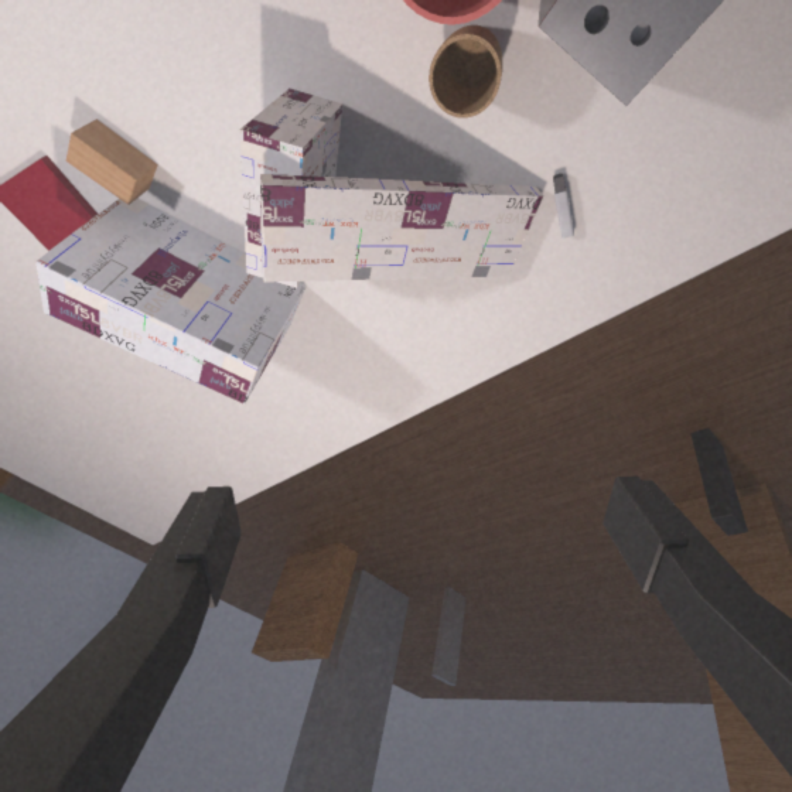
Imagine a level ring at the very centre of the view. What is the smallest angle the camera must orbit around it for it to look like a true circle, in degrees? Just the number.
48
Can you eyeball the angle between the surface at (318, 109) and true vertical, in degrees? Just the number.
0
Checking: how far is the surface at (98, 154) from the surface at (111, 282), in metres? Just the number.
0.110
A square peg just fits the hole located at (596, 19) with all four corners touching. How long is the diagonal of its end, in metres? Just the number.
0.013
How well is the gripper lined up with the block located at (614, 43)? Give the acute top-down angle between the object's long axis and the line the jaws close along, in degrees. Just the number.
60
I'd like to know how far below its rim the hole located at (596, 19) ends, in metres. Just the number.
0.024
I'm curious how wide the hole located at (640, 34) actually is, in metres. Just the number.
0.010
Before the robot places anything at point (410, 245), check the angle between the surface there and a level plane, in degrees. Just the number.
29
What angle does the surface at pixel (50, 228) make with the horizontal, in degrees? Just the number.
0
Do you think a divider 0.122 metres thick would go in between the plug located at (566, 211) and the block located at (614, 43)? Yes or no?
no
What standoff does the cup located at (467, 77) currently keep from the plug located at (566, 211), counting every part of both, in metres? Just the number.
0.082
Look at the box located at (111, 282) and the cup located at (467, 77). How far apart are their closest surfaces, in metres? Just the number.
0.237
